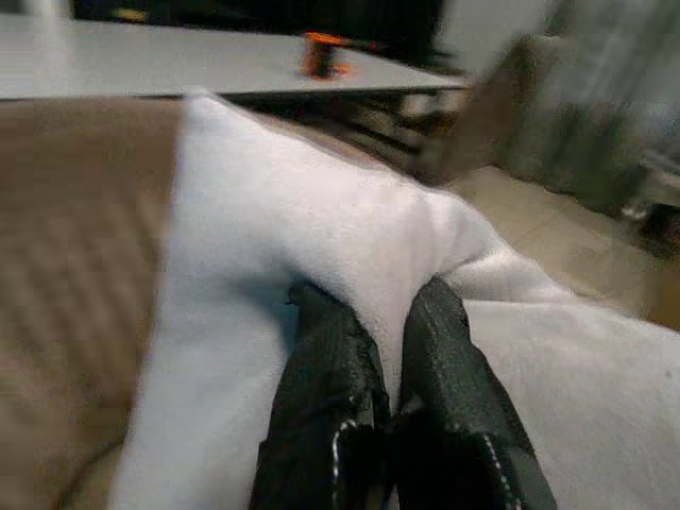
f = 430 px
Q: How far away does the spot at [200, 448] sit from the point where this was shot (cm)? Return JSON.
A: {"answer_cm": 9.8}
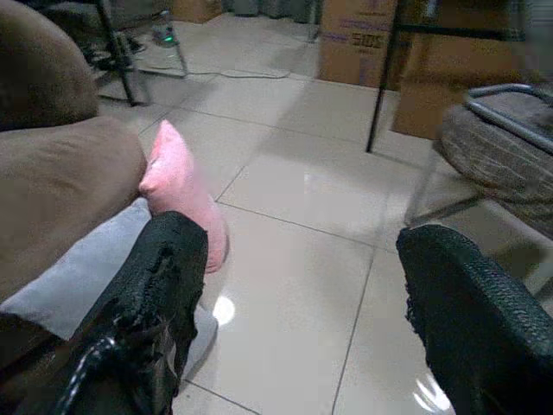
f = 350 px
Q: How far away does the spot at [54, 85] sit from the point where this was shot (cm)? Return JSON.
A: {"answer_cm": 85.8}
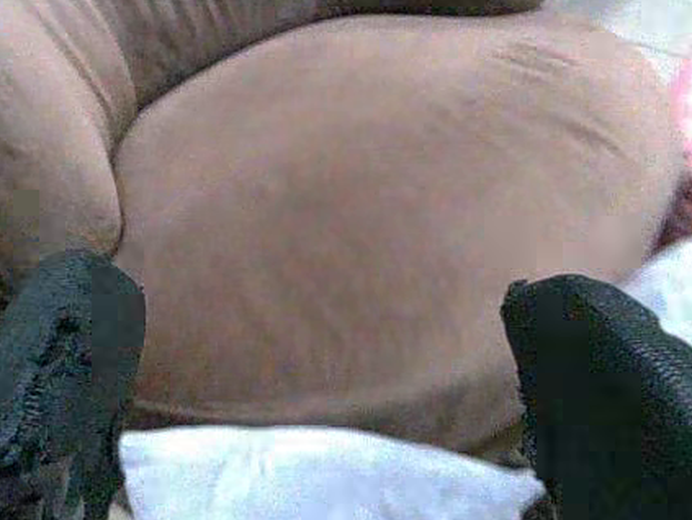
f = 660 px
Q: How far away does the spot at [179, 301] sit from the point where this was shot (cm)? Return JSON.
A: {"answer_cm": 51.7}
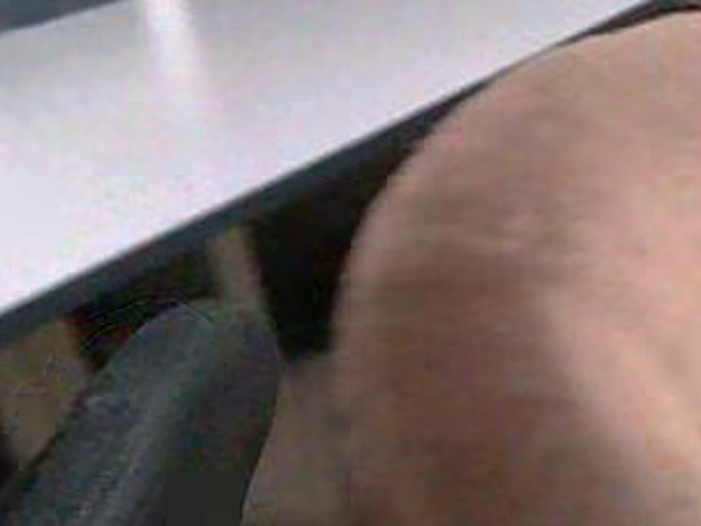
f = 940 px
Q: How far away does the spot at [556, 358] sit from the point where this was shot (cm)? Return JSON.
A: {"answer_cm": 39.6}
